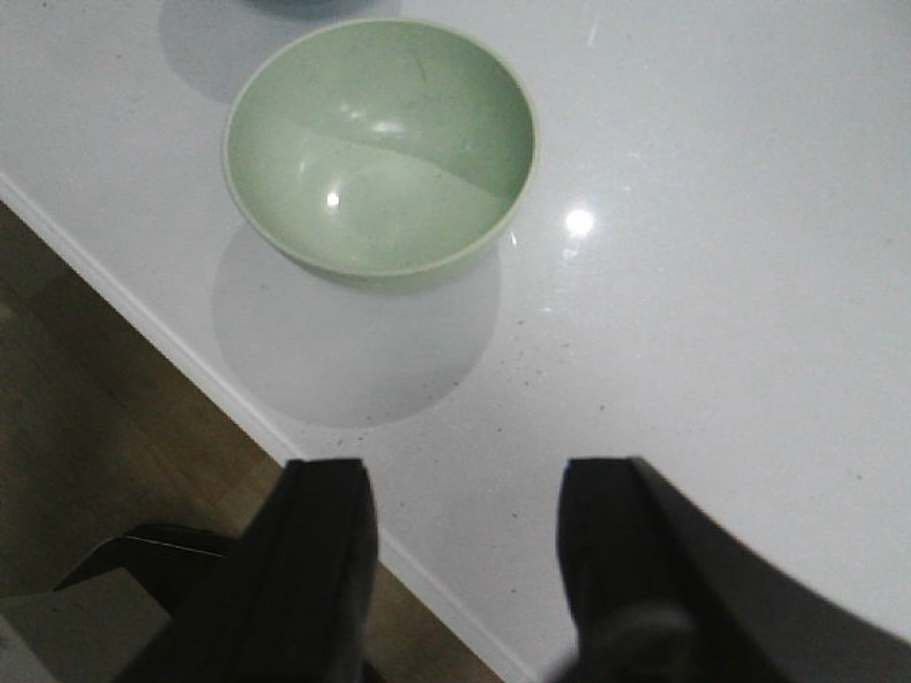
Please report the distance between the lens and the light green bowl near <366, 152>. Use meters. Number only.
0.342
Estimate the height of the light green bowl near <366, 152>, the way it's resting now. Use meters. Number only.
0.066
